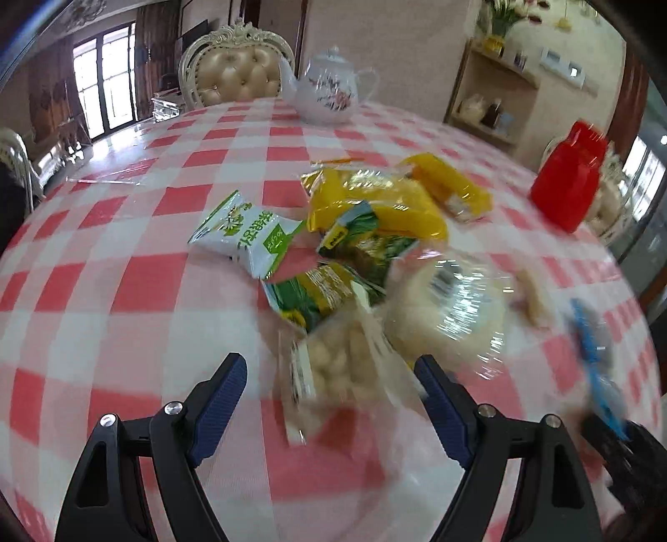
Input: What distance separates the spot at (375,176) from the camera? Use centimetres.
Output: 19.3 cm.
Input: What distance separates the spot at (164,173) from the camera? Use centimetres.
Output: 24.8 cm.
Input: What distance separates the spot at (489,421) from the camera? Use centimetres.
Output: 6.3 cm.
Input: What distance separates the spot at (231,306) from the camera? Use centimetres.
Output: 15.0 cm.
